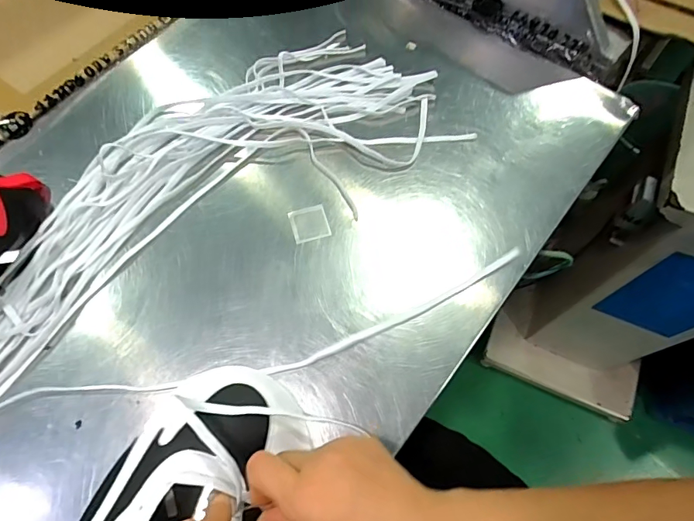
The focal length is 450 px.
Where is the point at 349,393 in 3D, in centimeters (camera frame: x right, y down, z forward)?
(0.2, 10.7, 36.3)

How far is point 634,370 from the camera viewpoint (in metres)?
1.084

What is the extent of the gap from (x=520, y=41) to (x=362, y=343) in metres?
0.416

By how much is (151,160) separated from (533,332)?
0.988 metres

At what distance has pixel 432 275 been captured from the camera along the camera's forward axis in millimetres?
400

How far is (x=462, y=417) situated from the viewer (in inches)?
44.16

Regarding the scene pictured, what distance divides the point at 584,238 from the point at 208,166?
0.983 metres

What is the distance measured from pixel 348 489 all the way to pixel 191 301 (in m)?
0.223

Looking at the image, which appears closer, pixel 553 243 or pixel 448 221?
pixel 448 221

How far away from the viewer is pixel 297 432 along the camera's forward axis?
13.40 inches

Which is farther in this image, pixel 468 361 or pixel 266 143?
pixel 468 361

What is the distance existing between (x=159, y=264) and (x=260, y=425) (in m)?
0.182

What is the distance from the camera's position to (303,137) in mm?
465

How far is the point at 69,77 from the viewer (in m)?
0.501

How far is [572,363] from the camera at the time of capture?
110.1 cm

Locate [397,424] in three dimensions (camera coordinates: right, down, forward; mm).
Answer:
(39, 128, 355)

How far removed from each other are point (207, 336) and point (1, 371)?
0.171m

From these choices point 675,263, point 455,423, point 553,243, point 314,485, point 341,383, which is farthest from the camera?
point 553,243

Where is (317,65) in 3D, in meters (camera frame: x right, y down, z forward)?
(-0.034, -0.221, 0.511)

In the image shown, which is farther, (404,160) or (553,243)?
(553,243)

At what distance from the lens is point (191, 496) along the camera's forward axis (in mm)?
317

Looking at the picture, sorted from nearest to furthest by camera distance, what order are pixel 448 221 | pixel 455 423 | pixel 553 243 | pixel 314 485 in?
pixel 314 485, pixel 448 221, pixel 455 423, pixel 553 243

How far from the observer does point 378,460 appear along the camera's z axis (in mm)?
269
